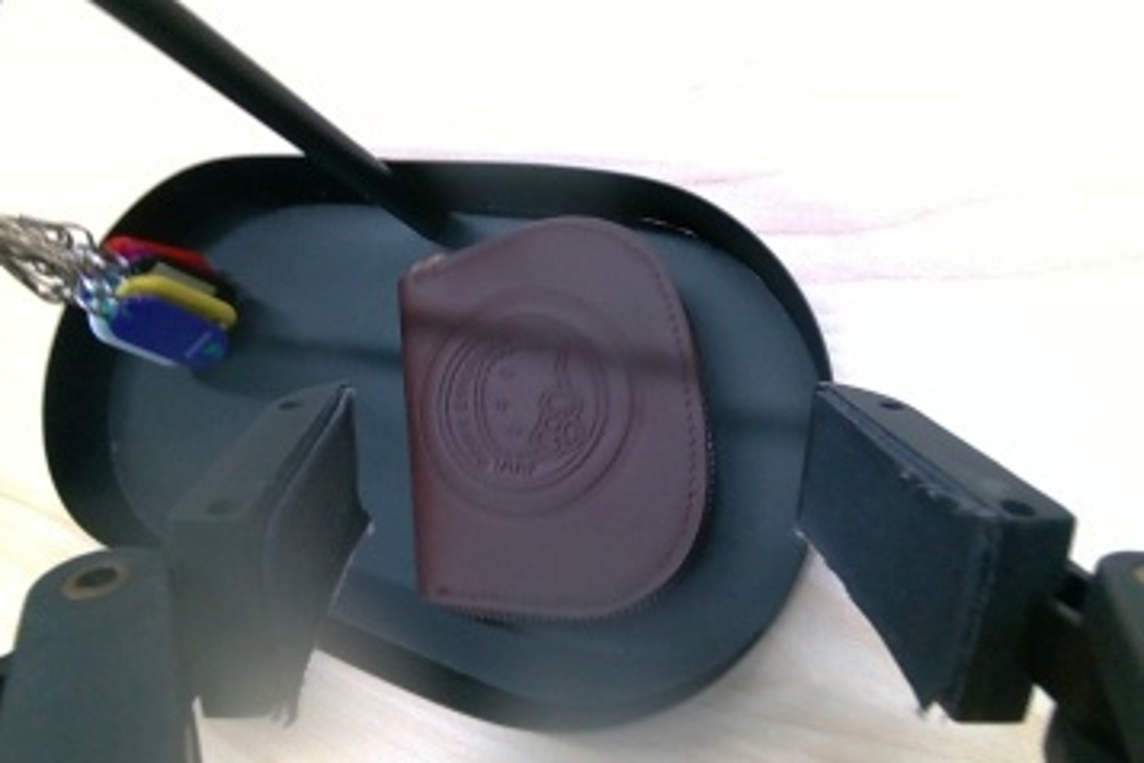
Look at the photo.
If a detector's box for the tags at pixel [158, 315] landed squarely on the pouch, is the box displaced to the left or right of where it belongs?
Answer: Right.
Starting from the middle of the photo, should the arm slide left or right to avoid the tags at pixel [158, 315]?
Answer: Right.
